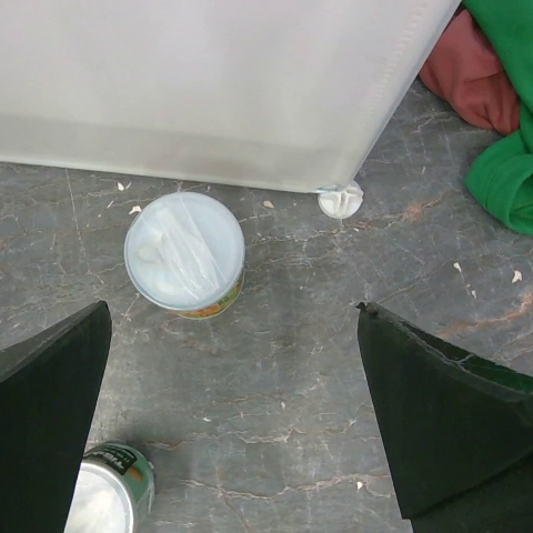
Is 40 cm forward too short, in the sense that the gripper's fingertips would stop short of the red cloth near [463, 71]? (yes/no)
No

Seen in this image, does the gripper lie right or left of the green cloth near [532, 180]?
left

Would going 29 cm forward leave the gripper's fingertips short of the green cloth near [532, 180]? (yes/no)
No

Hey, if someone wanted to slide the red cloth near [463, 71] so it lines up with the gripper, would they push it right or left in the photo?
left

